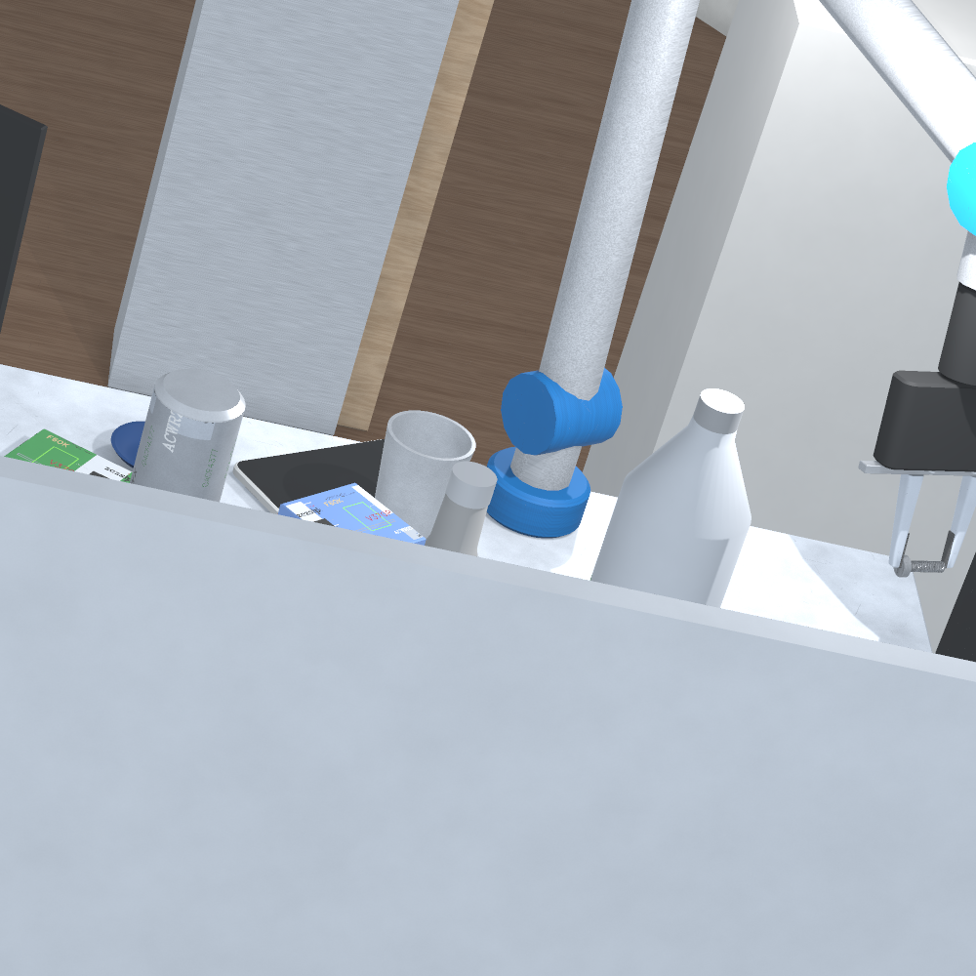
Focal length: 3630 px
(1) From the viewpoint of this shot, is the cup at (420,465) under 4 m away?
Solution: Yes.
(2) From the viewpoint of this shot, is the bolt at (918,567) under 1.9 m away?
Solution: No.
(3) From the viewpoint of this shot, is the spot at pixel (383,962) under 4 m away?
Solution: Yes.
(4) From the viewpoint of this shot, is the spot at pixel (85,468) under 1.1 m away?
Solution: No.
(5) From the viewpoint of this shot, is the spot at pixel (6,149) under 1 m away?
Solution: No.
(6) From the viewpoint of this shot, is the spot at pixel (696,391) under 1.5 m away?
Solution: No.
